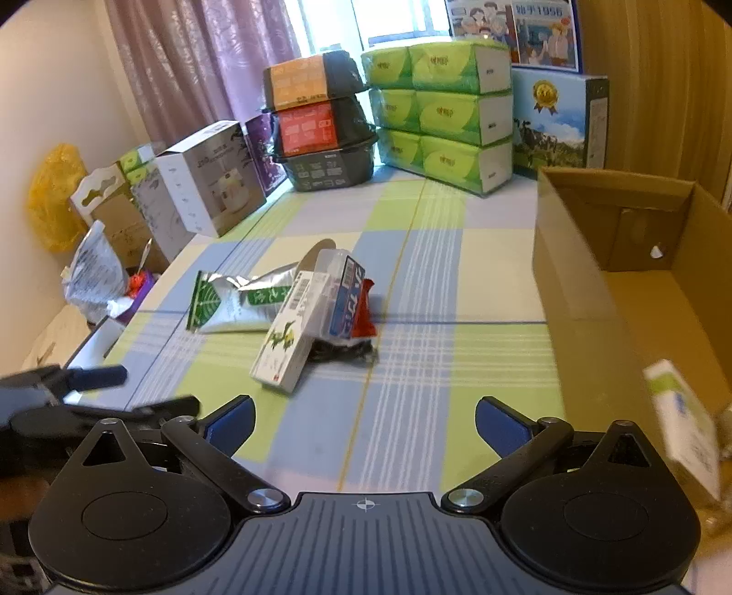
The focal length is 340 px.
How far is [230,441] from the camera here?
0.330ft

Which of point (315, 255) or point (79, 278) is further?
point (79, 278)

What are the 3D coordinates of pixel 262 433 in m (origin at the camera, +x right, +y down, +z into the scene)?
(-0.092, 0.105, 0.285)

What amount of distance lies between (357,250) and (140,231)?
98.9 centimetres

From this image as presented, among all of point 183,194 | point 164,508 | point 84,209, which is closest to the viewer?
point 164,508

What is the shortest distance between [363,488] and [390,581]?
0.218m

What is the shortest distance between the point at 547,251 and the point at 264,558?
1.053 feet

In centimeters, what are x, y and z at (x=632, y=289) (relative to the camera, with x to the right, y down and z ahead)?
(30.7, -3.1, 30.7)

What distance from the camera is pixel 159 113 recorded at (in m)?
1.395

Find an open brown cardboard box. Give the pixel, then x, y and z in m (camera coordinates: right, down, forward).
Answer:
(595,284), at (0.137, -0.019, 0.171)

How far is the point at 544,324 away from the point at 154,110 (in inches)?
81.15

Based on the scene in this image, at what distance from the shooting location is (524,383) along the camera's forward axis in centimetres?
27.1

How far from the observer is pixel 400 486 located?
23.1cm

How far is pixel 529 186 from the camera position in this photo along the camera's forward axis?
1.653ft

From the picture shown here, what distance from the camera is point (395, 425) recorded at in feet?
0.887

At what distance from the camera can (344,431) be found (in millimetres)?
275

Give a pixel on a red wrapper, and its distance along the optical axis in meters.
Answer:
(364, 316), 0.350 meters

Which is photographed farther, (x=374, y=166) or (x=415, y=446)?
(x=374, y=166)

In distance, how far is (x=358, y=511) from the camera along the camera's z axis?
54 mm
